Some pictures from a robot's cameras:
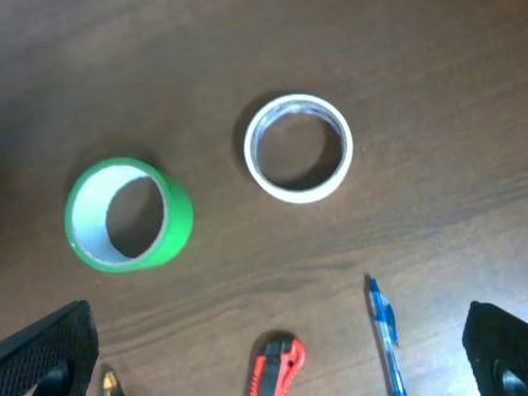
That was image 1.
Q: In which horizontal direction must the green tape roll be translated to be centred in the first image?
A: right
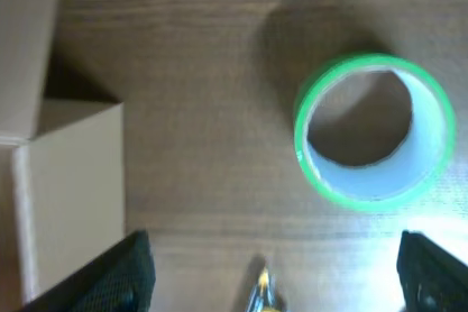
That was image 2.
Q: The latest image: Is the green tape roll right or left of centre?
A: right
